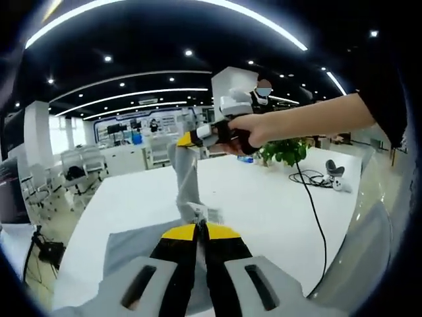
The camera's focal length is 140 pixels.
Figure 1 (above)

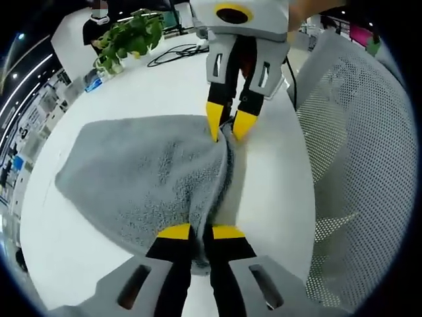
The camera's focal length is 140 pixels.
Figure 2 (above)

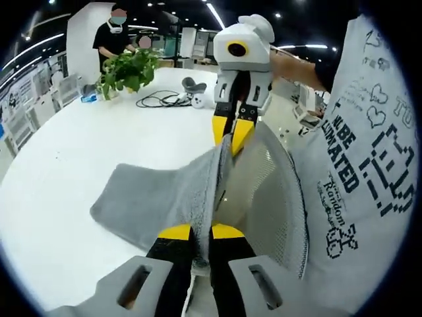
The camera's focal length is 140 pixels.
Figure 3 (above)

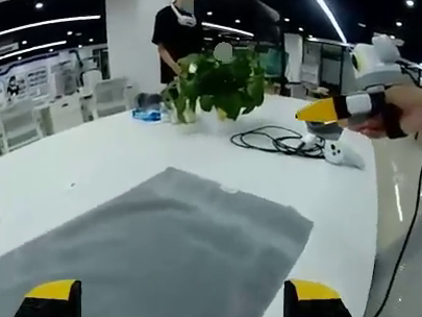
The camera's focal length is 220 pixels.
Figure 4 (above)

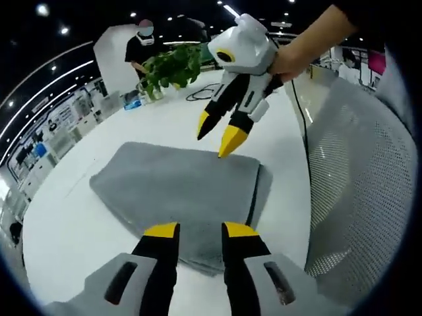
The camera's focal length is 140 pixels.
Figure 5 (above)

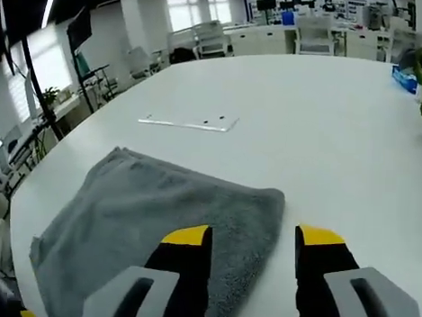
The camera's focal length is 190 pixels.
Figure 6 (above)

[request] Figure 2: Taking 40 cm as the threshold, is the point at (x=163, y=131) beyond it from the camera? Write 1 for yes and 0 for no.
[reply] 0
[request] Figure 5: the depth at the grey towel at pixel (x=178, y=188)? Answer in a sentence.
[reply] Looking through the camera, the grey towel at pixel (x=178, y=188) is about 23.2 cm away.
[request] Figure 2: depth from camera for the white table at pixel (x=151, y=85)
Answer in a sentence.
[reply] From the look of it, the white table at pixel (x=151, y=85) is 30.8 cm from the camera.
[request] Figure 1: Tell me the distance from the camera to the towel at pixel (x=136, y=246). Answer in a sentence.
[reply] From the lens, the towel at pixel (x=136, y=246) is about 33.9 cm away.
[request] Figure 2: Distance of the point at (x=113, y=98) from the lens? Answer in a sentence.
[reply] The camera sees the point at (x=113, y=98) at a depth of 33.6 cm.
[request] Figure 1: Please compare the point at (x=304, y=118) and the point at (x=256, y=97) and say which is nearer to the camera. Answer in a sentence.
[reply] Of the point at (x=304, y=118) and the point at (x=256, y=97), the one in front from the camera's view is the point at (x=304, y=118).
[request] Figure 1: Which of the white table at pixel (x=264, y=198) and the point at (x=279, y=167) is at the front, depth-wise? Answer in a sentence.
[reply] Comparing the white table at pixel (x=264, y=198) and the point at (x=279, y=167), the smaller distance from the camera belongs to the white table at pixel (x=264, y=198).
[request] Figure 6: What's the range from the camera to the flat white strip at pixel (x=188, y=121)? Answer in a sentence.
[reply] The distance between the camera and the flat white strip at pixel (x=188, y=121) comes out to 40.9 cm.
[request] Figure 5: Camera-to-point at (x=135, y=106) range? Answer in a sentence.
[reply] The point at (x=135, y=106) is at a depth of 79.4 cm.
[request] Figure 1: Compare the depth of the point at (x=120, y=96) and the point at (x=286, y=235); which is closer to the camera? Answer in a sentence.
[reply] Of the point at (x=120, y=96) and the point at (x=286, y=235), the shallower in depth is the point at (x=286, y=235).
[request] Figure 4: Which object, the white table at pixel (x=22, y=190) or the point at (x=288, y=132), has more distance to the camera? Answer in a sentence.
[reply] Of the two, the white table at pixel (x=22, y=190) and the point at (x=288, y=132), the farther is the point at (x=288, y=132).
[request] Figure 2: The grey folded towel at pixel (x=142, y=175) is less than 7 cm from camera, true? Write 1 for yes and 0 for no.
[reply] 0
